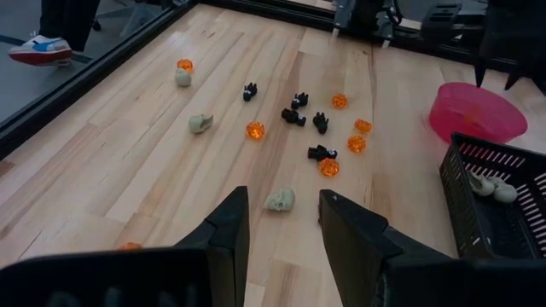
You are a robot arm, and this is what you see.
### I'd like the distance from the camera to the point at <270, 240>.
258 mm

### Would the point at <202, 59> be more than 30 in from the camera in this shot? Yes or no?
no

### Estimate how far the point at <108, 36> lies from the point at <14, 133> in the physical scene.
1976 mm

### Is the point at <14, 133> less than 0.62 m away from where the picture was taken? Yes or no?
yes

